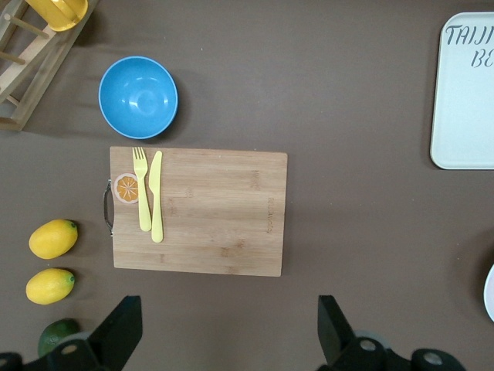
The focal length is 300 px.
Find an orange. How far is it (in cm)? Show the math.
Location: (126, 182)
Endpoints: (126, 173), (126, 202)
Span in pixels = 202 - 173 = 29 px
Physical span ≈ 5.5 cm
Depth = focal length * physical span / span in pixels = 300 * 5.5 / 29 = 56.9 cm
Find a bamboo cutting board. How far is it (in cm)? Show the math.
Location: (224, 196)
Endpoints: (114, 206), (283, 215)
Span in pixels = sqrt((283 - 114)^2 + (215 - 206)^2) = 169 px
Physical span ≈ 31.5 cm
Depth = focal length * physical span / span in pixels = 300 * 31.5 / 169 = 55.9 cm
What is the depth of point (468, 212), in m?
0.554
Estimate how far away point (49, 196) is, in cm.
56.9
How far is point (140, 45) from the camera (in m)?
0.529
